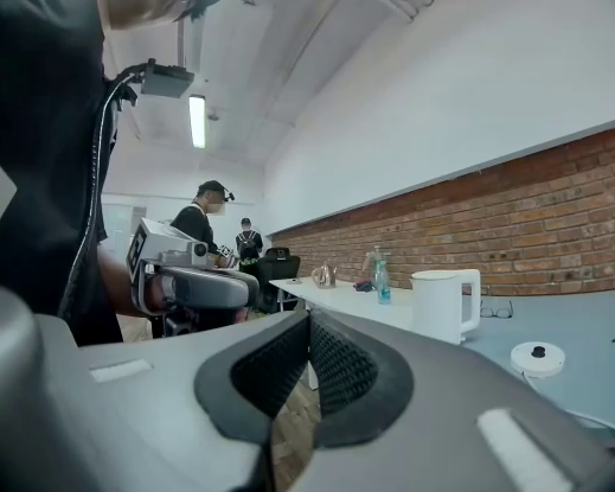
By my estimate, point [408, 206] is one hundred nine centimetres from the camera.
From the camera's viewpoint, the closer of point [347, 200] and the kettle at [446, 301] is the kettle at [446, 301].
From where the picture was taken, point [356, 212] is about one hundred fifty-four centimetres away.
The camera depth at point [271, 181] is three hundred thirty-three centimetres.
The photo places point [306, 76] at a depth of one hundred fifty-four centimetres.
